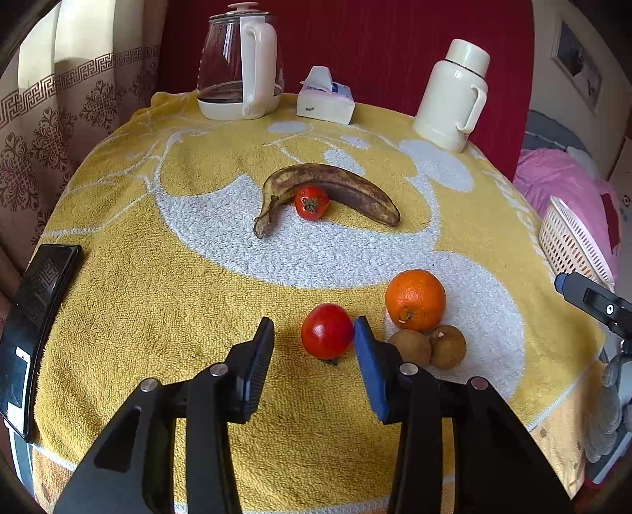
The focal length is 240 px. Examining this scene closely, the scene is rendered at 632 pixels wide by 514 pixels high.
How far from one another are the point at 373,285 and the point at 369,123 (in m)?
0.352

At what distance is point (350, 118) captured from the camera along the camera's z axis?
0.346 metres

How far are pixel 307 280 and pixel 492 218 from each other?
27.3cm

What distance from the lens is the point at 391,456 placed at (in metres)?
0.092

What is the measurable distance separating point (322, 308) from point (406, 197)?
0.592ft

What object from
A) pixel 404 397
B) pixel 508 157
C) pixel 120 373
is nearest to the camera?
pixel 404 397

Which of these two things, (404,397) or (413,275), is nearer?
(404,397)

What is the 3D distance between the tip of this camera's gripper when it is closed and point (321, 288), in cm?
3.2

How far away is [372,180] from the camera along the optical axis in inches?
9.92

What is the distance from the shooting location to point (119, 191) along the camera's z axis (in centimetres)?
18.4

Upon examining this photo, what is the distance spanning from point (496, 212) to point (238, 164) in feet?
1.140

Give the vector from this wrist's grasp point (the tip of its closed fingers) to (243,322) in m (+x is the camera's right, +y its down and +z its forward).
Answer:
(-0.041, 0.001, 0.003)

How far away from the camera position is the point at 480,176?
13.40 inches

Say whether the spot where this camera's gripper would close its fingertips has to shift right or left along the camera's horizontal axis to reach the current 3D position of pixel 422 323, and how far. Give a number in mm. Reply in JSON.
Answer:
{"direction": "right", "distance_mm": 63}

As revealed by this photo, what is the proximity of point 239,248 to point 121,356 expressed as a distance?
0.109m

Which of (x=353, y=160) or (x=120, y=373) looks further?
(x=353, y=160)

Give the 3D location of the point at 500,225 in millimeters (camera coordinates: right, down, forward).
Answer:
(250, -47, 253)

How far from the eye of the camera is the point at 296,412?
104 mm

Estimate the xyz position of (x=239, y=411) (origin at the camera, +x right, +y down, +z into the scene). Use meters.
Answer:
(-0.022, 0.045, 0.060)

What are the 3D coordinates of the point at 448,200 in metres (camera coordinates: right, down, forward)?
(0.167, -0.075, 0.260)

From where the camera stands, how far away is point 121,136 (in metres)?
0.235

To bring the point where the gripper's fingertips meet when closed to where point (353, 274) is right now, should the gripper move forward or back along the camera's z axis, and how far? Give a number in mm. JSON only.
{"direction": "forward", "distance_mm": 38}

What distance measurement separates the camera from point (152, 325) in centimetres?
11.9

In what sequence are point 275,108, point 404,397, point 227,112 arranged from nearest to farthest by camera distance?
point 404,397, point 227,112, point 275,108

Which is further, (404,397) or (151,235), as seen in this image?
(151,235)

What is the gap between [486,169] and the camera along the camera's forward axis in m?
0.389

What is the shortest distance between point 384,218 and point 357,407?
146 millimetres
